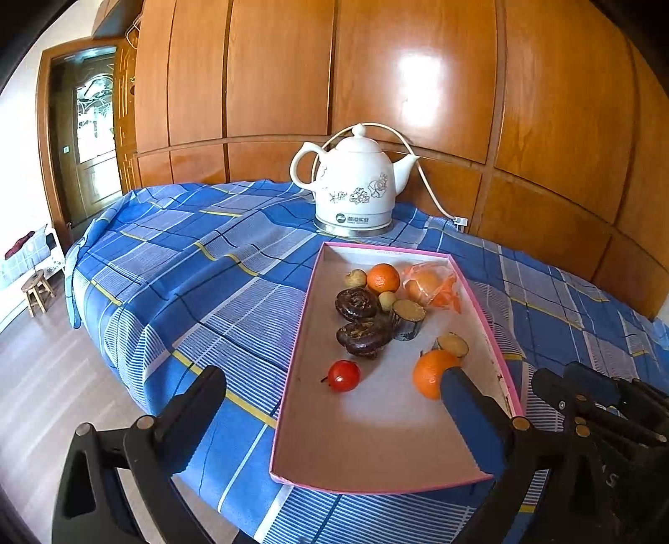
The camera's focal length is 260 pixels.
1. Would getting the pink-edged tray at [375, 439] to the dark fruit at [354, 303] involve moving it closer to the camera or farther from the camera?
farther
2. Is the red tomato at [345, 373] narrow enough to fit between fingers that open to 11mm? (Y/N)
N
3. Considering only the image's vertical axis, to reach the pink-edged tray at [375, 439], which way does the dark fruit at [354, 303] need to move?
down
